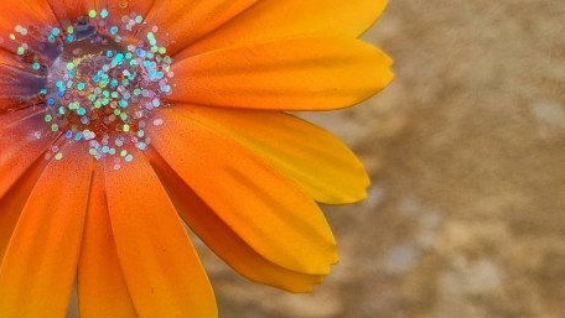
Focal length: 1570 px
From this vantage point, how far off is the orange petal at (43, 256)?
[A] 17.8 cm
[B] 9.4 cm
[C] 4.9 cm
[D] 34.0 cm
Answer: [D] 34.0 cm
Would you mind estimating how wide the flower petal at (284, 73) is?
[A] 1.4 cm
[B] 2.7 cm
Answer: [A] 1.4 cm
How long is the flower petal at (284, 73)?
[A] 2.6 cm
[B] 4.6 cm
Answer: [B] 4.6 cm
